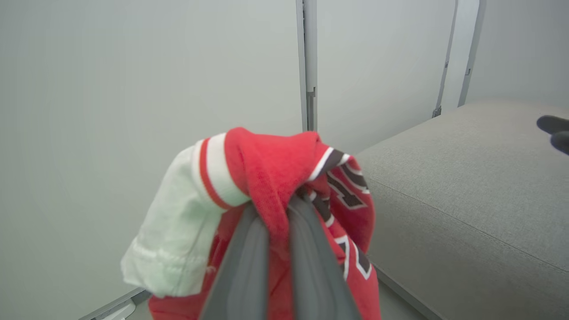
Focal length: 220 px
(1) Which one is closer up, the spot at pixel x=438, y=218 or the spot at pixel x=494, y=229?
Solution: The spot at pixel x=494, y=229.
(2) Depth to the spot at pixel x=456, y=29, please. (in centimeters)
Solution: 116.6 cm.
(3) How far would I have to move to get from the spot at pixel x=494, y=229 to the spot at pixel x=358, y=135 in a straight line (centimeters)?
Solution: 69.6 cm.
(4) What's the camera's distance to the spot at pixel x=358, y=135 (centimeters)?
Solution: 100.8 cm.
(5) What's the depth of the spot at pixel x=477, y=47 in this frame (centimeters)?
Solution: 108.5 cm.
